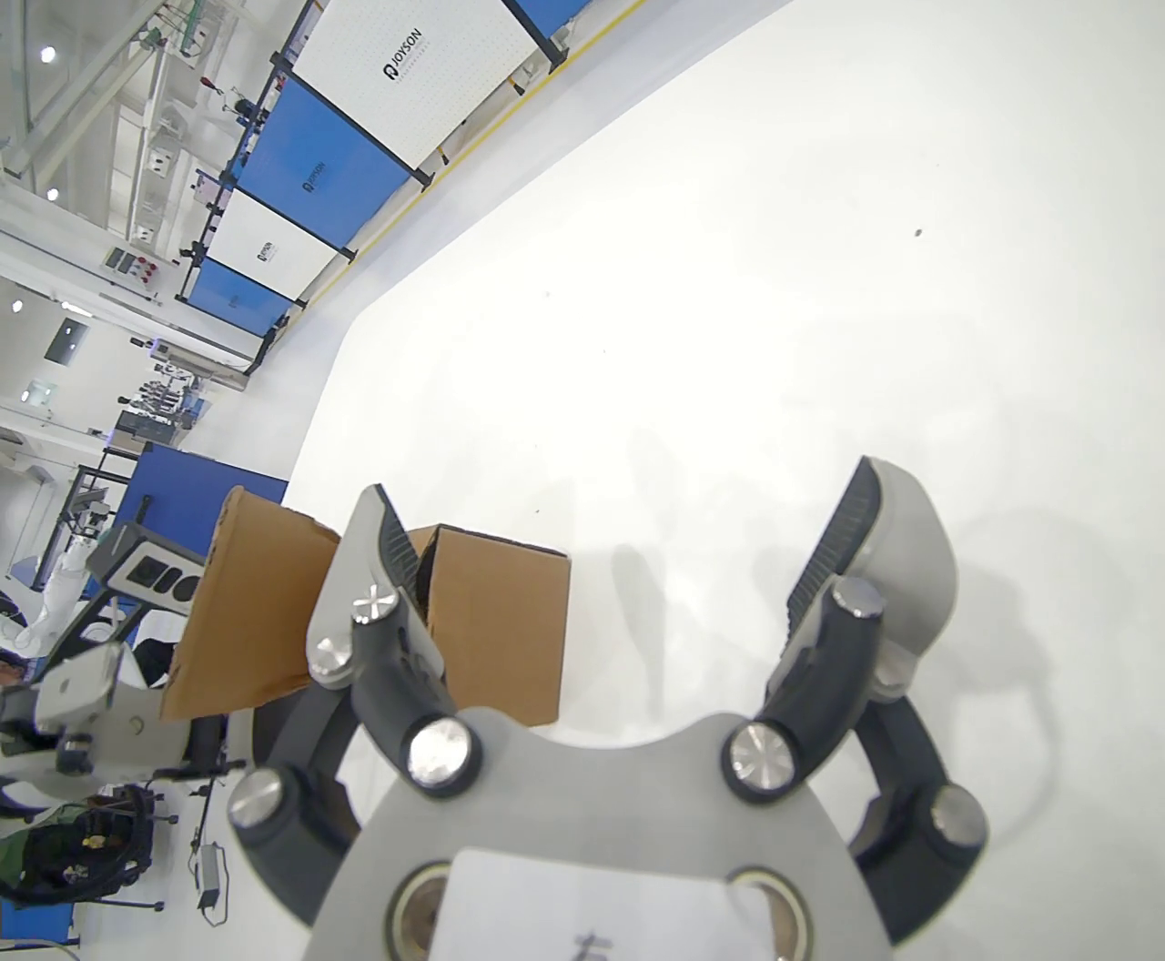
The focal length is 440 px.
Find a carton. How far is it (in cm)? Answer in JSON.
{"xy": [496, 627], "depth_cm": 19.5}
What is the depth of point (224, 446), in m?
4.541
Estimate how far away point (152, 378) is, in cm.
444.1
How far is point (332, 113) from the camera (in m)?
3.016
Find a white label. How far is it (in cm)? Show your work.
Position in the image: (592, 901)
Edge pixels: (440, 905), (771, 905)
Apparent size = 771 - 440 = 331 px
Real size ≈ 3.4 cm
Depth = focal length × real size / apparent size = 440 × 3.4 / 331 = 4.5 cm
